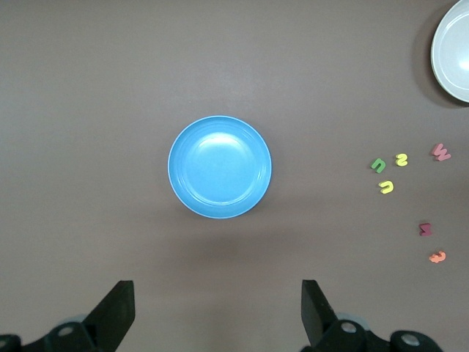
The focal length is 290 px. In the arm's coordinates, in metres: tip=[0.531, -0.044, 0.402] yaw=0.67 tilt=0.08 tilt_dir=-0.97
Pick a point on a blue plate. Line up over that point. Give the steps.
Blue plate: at (220, 166)
Going straight down, the gripper lands at: (232, 176)
Error right in the picture ≈ -0.024 m
Error up in the picture ≈ 0.021 m
Picture right, in the arm's axes = (cos(yaw), sin(yaw)) = (cos(0.67), sin(0.67)) = (0.784, 0.621)
Picture up, in the arm's axes = (-sin(yaw), cos(yaw)) = (-0.621, 0.784)
Move = error right × picture right + error up × picture up = -0.024 × (0.784, 0.621) + 0.021 × (-0.621, 0.784) = (-0.032, 0.002) m
Goal = tip + move = (0.531, -0.044) + (-0.032, 0.002) = (0.499, -0.042) m
Length of the move = √((-0.032)² + 0.002²) = 0.032 m
Lined up before the move (within 0.02 m)? 0.032 ≥ 0.02, so no
